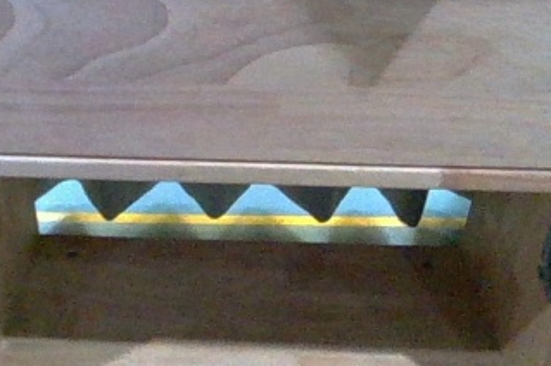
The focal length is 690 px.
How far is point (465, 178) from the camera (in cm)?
47.2
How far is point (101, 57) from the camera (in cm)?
44.0
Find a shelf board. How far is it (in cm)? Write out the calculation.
Pixel: (177, 349)
Endpoints: (4, 340), (500, 360)
Size in pixels = √((500 - 4)² + (360 - 340)²) = 496 px
True size ≈ 56.3 cm
Depth = focal length · true size / size in pixels = 690 · 56.3 / 496 = 78.3 cm
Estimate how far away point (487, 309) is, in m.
0.794
